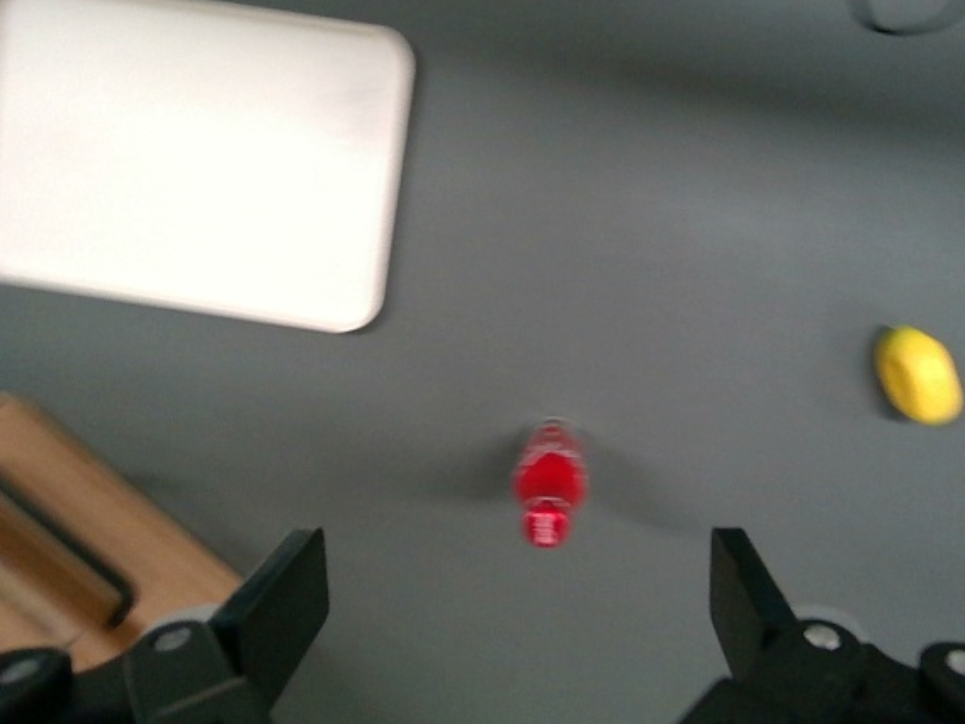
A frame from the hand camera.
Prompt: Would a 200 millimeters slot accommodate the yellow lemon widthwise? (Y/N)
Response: Y

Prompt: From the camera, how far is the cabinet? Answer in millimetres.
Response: about 569 millimeters

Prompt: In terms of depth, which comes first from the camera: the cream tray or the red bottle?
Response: the red bottle

